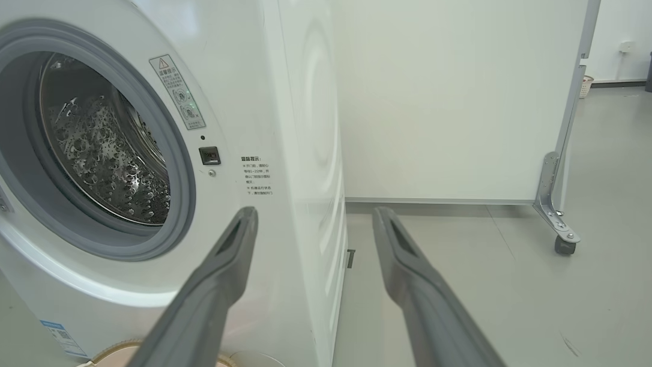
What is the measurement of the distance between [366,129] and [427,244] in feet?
1.220

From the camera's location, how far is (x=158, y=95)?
300 millimetres

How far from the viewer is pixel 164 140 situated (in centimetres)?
31.3

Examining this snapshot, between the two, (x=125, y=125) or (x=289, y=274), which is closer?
(x=289, y=274)

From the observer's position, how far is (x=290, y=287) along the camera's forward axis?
14.52 inches

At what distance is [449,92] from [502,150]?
0.717 feet

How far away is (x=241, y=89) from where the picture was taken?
0.883 ft

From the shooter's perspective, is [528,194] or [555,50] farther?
[528,194]

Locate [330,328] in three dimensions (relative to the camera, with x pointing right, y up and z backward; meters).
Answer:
(0.009, -0.253, -0.501)

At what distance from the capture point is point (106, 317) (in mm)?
455

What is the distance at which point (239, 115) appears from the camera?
0.917 feet

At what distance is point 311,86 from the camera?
1.387 ft

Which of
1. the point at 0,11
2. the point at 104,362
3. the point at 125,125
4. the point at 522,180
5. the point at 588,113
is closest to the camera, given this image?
the point at 0,11

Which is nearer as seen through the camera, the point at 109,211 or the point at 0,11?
the point at 0,11

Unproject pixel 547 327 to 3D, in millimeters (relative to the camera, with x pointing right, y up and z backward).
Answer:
(450, -291, -595)

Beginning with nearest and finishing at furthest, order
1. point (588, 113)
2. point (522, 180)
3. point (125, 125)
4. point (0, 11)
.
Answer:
point (0, 11) < point (125, 125) < point (522, 180) < point (588, 113)

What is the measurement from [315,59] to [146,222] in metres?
0.377

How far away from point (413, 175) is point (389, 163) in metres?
0.079

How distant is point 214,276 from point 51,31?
36.1 cm

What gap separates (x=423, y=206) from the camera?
105.7 cm

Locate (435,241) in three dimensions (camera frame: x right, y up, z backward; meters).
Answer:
(0.319, -0.170, -0.876)

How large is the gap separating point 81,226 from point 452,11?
84.0 cm

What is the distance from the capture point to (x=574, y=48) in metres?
0.692
